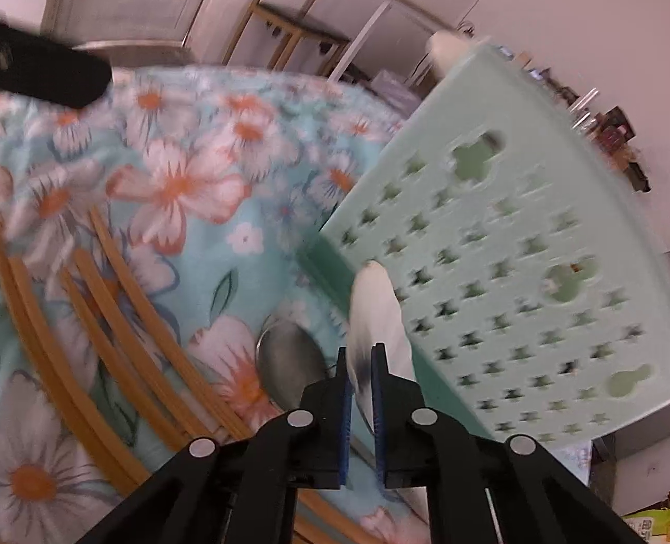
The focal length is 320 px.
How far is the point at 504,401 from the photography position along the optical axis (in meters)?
0.123

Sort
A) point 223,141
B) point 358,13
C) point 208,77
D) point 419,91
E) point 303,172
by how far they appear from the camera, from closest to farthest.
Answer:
point 223,141 < point 303,172 < point 208,77 < point 419,91 < point 358,13

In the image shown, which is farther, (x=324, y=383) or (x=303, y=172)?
(x=303, y=172)

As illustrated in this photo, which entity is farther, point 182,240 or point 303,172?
point 303,172

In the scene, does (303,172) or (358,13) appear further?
(358,13)

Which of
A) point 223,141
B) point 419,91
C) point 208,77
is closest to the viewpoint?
point 223,141

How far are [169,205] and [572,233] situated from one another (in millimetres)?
162

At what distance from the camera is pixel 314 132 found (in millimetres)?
219

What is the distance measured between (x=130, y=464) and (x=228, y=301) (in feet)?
0.241

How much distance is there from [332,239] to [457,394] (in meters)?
0.095

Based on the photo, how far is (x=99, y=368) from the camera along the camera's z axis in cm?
8.4

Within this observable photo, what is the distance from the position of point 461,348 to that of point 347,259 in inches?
2.59

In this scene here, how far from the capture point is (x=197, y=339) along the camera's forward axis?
0.108 metres

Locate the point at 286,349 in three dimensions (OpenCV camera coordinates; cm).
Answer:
(-1.9, 3.1, 12.3)

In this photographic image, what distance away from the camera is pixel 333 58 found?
52.15 inches

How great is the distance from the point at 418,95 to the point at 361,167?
121.9cm

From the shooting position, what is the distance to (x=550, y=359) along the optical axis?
103mm

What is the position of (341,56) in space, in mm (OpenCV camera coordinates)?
(12, -1078, 1335)

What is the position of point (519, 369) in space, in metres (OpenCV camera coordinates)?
(0.077, 0.041, 0.113)

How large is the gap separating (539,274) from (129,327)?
5.80 inches

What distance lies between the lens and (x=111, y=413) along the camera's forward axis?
0.078m

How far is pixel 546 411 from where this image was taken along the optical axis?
11.1 cm

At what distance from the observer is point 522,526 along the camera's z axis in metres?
0.039
